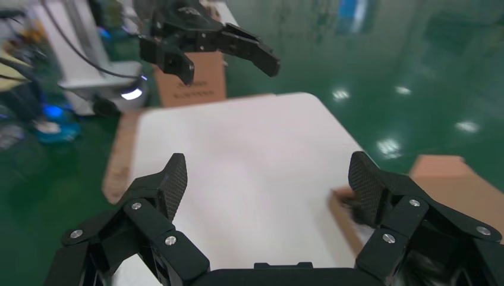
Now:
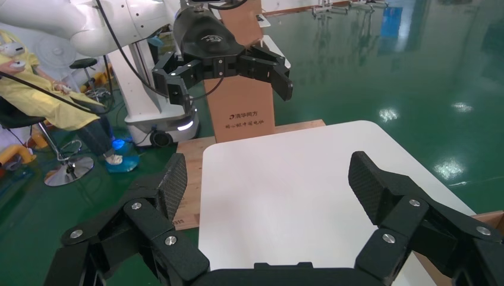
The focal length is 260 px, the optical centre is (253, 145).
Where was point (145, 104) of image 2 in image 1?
[84, 68]
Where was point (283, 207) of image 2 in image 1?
[219, 174]
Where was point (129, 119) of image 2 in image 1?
[65, 84]
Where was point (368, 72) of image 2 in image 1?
[323, 51]
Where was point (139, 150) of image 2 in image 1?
[79, 119]
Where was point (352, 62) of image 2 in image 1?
[309, 40]
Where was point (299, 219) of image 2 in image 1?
[234, 186]
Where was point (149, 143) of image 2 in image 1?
[91, 112]
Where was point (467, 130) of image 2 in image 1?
[404, 111]
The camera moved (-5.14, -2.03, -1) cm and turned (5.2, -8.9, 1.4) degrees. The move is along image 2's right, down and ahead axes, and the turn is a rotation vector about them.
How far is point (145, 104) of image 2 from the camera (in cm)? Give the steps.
In image 1: (84, 68)
Lens distortion: small
With the camera's turn undone = (84, 68) rotated by (-5.2, 8.9, -1.4) degrees = (138, 101)
Disparity in x = 138 - 145 = -7 px, too small to triangulate
Depth ≈ 205.1 cm
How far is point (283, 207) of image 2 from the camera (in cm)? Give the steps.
In image 1: (219, 174)
Lens distortion: small
With the camera's turn undone = (219, 174) rotated by (-5.2, 8.9, -1.4) degrees = (260, 198)
Disparity in x = 260 - 283 = -23 px
Pixels from centre = 260 - 253 = 7 px
Depth = (focal length × move right - pixels from centre × move ahead) / disparity = (260 × (-5.14) - 7 × (-1)) / (-23) = (-1336.4 - (-7)) / (-23) = -1329.4 / (-23) = 57.8 cm
